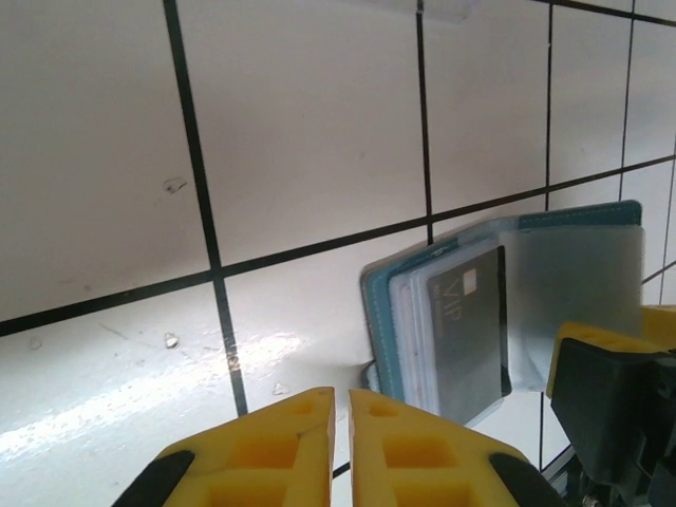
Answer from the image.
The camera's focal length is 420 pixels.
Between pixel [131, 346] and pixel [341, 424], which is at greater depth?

Pixel [341, 424]

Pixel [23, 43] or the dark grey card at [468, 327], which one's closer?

Pixel [23, 43]

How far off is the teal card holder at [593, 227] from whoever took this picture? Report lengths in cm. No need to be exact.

19 cm

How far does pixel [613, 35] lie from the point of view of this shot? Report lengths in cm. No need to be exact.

26 cm

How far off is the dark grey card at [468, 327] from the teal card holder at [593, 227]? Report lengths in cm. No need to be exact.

7 cm

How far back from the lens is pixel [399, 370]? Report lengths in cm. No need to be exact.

18 cm

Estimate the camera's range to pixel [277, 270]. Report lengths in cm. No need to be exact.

15 cm

